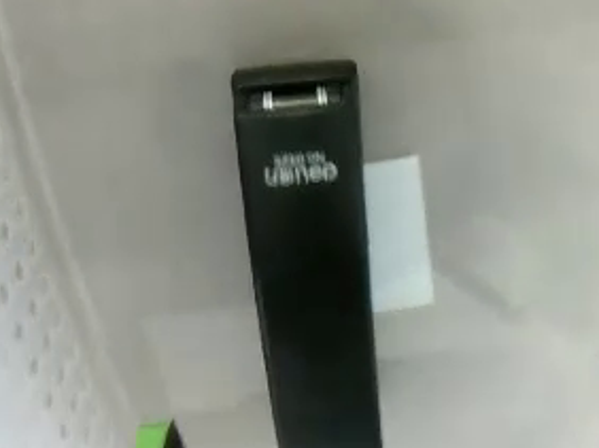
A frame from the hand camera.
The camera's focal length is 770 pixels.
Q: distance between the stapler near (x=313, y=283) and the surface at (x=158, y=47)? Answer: approx. 2.9 inches
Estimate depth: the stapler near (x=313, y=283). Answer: approx. 7.1 inches
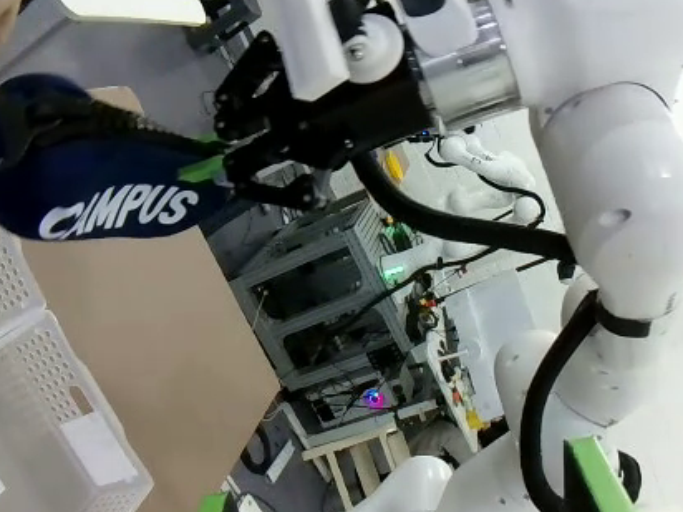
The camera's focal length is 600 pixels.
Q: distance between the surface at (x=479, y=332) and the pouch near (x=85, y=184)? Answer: approx. 88.1 inches
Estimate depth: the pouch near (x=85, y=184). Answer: approx. 12.9 inches
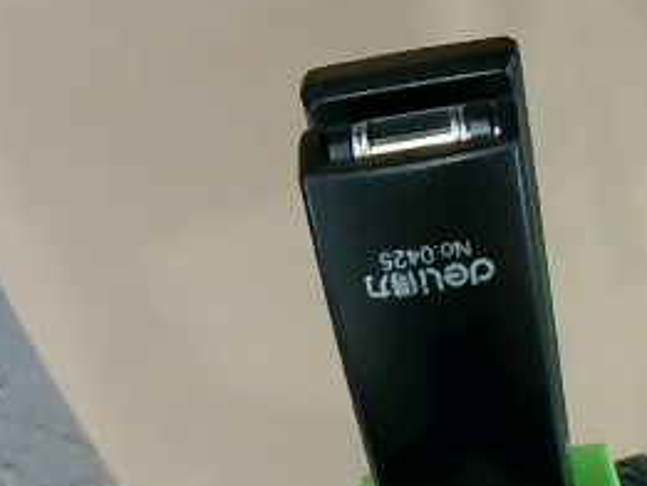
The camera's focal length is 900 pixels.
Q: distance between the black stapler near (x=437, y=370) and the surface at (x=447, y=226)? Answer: approx. 0.7 inches
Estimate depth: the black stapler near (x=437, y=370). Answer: approx. 4.3 inches
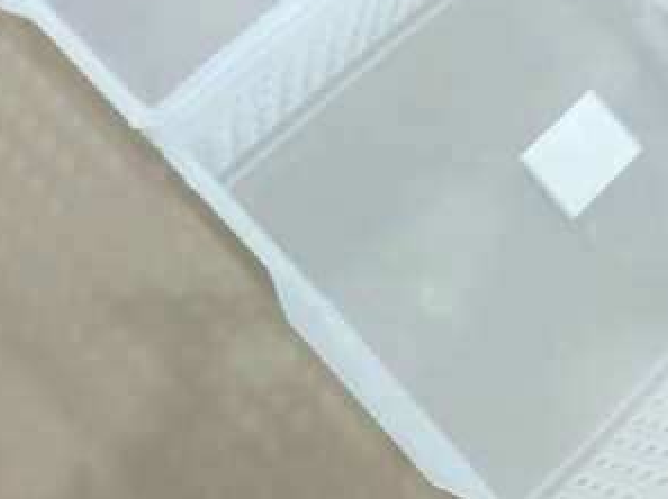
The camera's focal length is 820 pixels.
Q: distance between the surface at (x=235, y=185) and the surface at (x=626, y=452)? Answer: approx. 7.5 inches
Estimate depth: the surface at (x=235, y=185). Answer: approx. 12.8 inches
